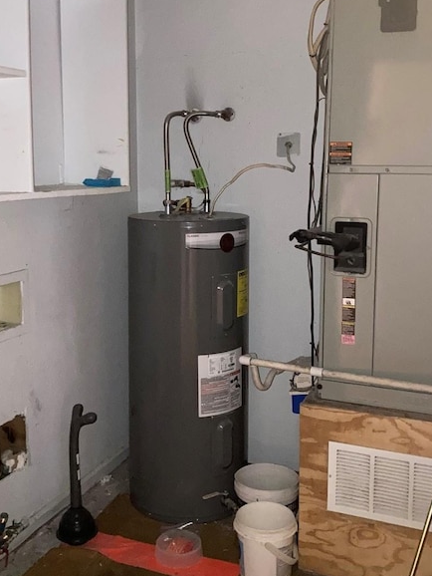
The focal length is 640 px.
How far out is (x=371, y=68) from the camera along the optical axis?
1872 mm

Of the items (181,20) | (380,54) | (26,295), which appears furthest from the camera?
(181,20)

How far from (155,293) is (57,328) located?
40 cm

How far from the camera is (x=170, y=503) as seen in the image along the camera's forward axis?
250 centimetres

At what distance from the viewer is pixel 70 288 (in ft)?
8.18

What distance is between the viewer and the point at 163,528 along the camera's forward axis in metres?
2.48

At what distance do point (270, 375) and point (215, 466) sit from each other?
449 millimetres

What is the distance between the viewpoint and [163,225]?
7.63ft

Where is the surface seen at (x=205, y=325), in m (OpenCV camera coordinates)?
(-0.04, 0.14, 2.39)

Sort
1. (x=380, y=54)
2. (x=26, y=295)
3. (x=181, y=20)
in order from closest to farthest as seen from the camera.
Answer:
(x=380, y=54) → (x=26, y=295) → (x=181, y=20)

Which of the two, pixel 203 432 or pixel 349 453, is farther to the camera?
pixel 203 432

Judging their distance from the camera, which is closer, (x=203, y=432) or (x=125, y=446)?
(x=203, y=432)

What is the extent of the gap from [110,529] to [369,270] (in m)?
1.38

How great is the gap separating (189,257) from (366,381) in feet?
2.51

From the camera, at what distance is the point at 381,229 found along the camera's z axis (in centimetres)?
194

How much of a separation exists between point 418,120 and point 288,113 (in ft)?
2.66

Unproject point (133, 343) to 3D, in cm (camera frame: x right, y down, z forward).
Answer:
(-32, 21, 250)

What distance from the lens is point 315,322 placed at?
2.65m

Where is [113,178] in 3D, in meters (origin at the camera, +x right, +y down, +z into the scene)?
(-0.37, -0.40, 2.29)

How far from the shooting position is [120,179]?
2.29 meters

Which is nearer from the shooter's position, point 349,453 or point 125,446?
point 349,453

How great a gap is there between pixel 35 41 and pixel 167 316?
1.13m

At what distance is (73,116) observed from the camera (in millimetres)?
2394
